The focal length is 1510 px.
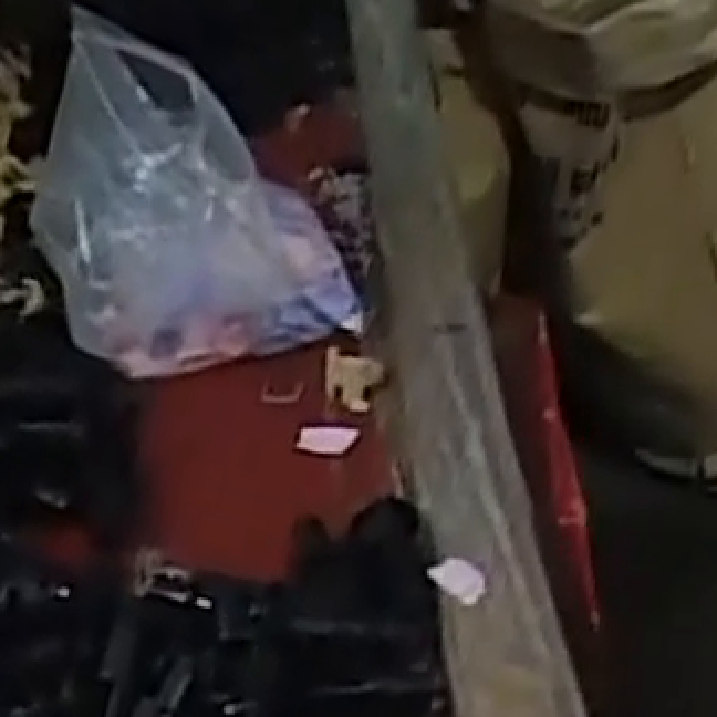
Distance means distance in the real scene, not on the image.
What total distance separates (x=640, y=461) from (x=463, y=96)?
44.3 cm

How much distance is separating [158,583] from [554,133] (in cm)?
76.5

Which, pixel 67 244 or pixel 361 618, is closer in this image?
pixel 361 618

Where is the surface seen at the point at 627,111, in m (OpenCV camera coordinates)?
(0.217, -0.198, 1.232)

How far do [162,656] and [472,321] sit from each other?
23.2 centimetres

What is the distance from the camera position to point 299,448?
648 millimetres

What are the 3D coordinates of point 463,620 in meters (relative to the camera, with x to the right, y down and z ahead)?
(0.038, 0.095, 0.543)

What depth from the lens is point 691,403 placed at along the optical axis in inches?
56.90

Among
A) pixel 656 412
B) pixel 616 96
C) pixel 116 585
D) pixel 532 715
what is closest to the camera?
pixel 532 715

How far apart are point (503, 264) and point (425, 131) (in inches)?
22.47

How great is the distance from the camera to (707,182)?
1.322 m

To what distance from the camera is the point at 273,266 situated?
2.230ft

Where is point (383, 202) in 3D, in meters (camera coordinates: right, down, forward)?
(0.013, -0.077, 0.755)

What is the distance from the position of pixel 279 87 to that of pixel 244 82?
21mm

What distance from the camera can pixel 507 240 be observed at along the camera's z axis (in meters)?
1.351

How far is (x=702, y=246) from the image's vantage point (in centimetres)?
135.9

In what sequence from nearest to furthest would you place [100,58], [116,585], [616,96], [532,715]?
[532,715] → [116,585] → [100,58] → [616,96]

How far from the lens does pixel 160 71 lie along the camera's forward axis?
2.198ft

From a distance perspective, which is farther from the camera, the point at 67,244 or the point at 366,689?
the point at 67,244

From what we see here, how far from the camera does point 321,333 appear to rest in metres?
0.705

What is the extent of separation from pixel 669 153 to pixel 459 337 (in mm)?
677

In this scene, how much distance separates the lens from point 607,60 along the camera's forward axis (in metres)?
1.185

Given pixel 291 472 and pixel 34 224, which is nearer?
pixel 291 472
